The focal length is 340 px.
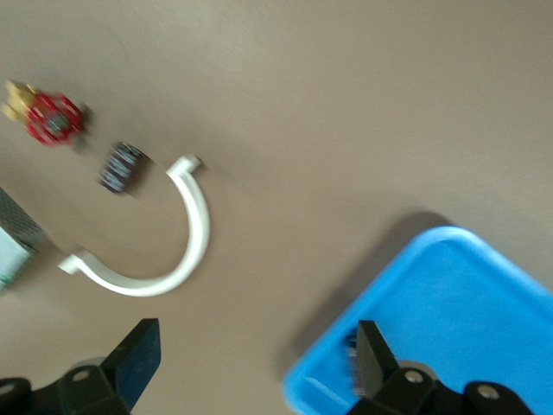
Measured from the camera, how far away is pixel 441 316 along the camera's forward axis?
0.348 meters

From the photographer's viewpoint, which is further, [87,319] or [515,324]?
[87,319]

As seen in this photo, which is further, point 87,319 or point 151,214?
point 87,319

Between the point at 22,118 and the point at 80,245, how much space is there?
14.8 cm

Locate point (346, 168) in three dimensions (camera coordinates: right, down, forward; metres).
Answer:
(0.066, -0.042, 0.328)

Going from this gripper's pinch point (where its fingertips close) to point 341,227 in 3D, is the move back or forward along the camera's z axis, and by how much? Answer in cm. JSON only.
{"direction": "forward", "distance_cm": 17.9}

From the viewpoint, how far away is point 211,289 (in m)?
0.378

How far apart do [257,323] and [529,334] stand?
0.283 metres

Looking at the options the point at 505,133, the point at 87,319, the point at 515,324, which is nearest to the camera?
the point at 505,133

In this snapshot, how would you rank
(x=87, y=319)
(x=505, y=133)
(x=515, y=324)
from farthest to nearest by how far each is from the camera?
(x=87, y=319), (x=515, y=324), (x=505, y=133)

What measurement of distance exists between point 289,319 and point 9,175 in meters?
0.360

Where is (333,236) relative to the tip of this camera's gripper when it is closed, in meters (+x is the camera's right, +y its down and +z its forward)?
(0.067, -0.036, 0.182)

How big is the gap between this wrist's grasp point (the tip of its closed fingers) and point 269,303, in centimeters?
21.3

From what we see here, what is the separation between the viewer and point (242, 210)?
35.2cm

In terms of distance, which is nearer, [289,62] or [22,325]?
[289,62]

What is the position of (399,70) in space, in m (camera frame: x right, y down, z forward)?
(0.109, -0.128, 0.302)

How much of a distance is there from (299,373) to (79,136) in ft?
1.134

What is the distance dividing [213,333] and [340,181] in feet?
0.750

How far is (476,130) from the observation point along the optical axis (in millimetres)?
306

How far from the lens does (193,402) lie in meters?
0.419

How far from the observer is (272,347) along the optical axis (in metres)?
0.386

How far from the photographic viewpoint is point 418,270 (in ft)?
1.116

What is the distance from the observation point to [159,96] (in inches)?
13.23

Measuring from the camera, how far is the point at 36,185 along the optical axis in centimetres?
37.8

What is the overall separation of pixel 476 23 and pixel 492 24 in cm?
1.3

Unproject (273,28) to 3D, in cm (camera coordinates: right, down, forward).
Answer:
(-0.5, -16.8, 30.8)

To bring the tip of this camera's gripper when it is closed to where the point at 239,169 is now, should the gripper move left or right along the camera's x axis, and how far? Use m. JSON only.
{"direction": "left", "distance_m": 0.030}
